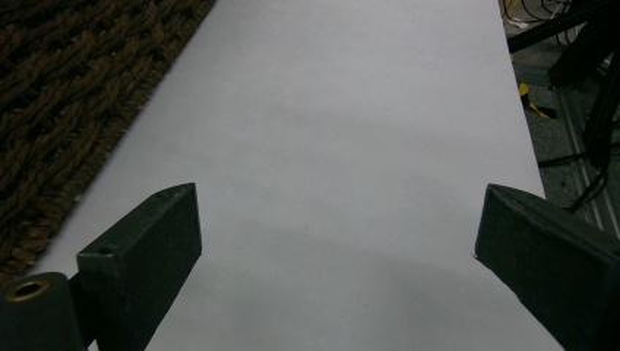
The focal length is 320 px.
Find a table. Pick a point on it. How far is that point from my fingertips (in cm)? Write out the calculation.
Where the fingertips would meet: at (334, 193), depth: about 11.2 cm
Table: at (351, 146), depth: about 15.3 cm
Forward = object depth - fingertip depth = 15.3 - 11.2 = 4.1 cm
Right of the fingertips: about 1.1 cm
Down from the fingertips: about -2.0 cm
Straight-line distance = sqrt(forward^2 + right^2 + down^2) = sqrt(4.1^2 + 1.1^2 + (-2.0)^2) = 4.7 cm
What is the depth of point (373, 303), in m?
0.114
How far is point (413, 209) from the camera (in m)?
0.135
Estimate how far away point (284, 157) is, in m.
0.148
